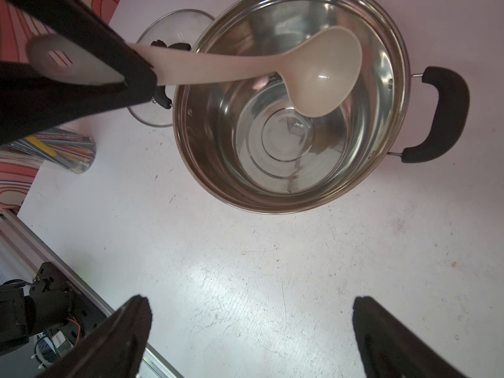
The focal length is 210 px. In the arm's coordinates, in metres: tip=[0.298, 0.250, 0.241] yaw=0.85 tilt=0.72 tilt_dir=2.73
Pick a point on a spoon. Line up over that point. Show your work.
Spoon: at (319, 67)
Spot straight below the gripper: (296, 260)
Offset right in the picture ≈ 0.041 m
Offset up in the picture ≈ 0.213 m
Picture right, in the arm's axes = (cos(yaw), sin(yaw)) = (cos(0.85), sin(0.85)) = (0.660, 0.751)
Picture up, in the arm's axes = (-sin(yaw), cos(yaw)) = (-0.751, 0.660)
Move = offset right × picture right + offset up × picture up = 0.041 × (0.660, 0.751) + 0.213 × (-0.751, 0.660) = (-0.133, 0.171) m
Goal = tip + move = (0.298, 0.250) + (-0.133, 0.171) = (0.165, 0.421) m
Distance to move = √((-0.133)² + 0.171²) = 0.217 m
Lined up to begin with (within 0.02 m)? 0.217 ≥ 0.02, so no
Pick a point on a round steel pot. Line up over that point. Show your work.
Round steel pot: at (277, 162)
Spot straight below the gripper: (296, 260)
Offset right in the picture ≈ -0.027 m
Offset up in the picture ≈ 0.145 m
Picture right, in the arm's axes = (cos(yaw), sin(yaw)) = (cos(0.85), sin(0.85)) = (0.660, 0.751)
Picture up, in the arm's axes = (-sin(yaw), cos(yaw)) = (-0.751, 0.660)
Move = offset right × picture right + offset up × picture up = -0.027 × (0.660, 0.751) + 0.145 × (-0.751, 0.660) = (-0.127, 0.075) m
Goal = tip + move = (0.298, 0.250) + (-0.127, 0.075) = (0.171, 0.325) m
Distance to move = √((-0.127)² + 0.075²) = 0.147 m
Lined up to begin with (within 0.02 m)? 0.147 ≥ 0.02, so no
